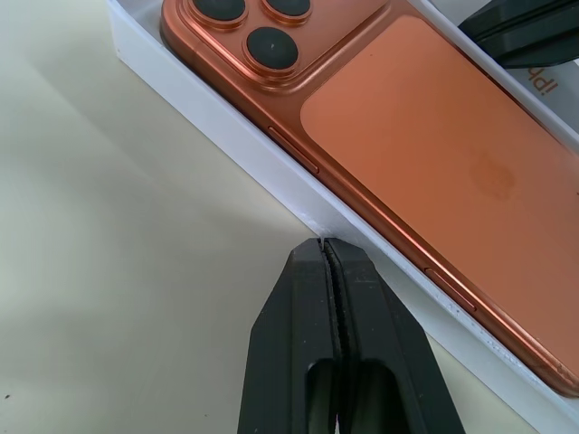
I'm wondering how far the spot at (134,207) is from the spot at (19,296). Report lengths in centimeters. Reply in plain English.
The distance from the spot at (19,296) to the spot at (134,207) is 3.3 centimeters.
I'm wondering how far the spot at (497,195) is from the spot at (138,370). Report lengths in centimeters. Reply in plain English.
The distance from the spot at (138,370) to the spot at (497,195) is 10.4 centimeters.
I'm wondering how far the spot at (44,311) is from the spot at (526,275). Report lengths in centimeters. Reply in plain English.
The distance from the spot at (526,275) to the spot at (44,311) is 12.0 centimeters.
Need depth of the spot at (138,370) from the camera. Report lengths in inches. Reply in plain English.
In this image, the depth of the spot at (138,370) is roughly 3.3 inches.
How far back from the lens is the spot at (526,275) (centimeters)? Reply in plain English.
Seen from the camera, the spot at (526,275) lies at a depth of 9.2 centimeters.
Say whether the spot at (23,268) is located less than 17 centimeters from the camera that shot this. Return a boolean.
true
